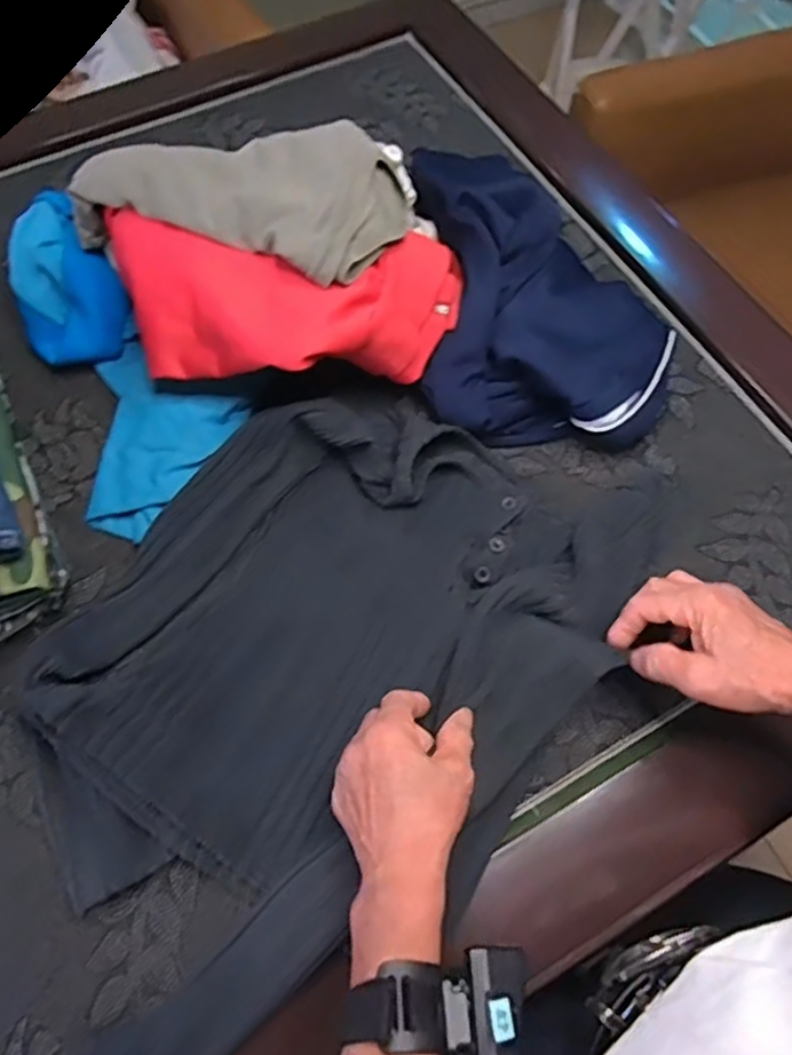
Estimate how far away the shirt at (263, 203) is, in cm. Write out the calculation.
Endpoints: (78, 235), (416, 194)
Actual size ≈ 26.2 cm
Size in the image = √((416 - 78)² + (235 - 194)²) = 340 px
Focal length ≈ 710 px
Distance = focal length × actual size / size in the image = 710 × 26.2 / 340 = 54.7 cm
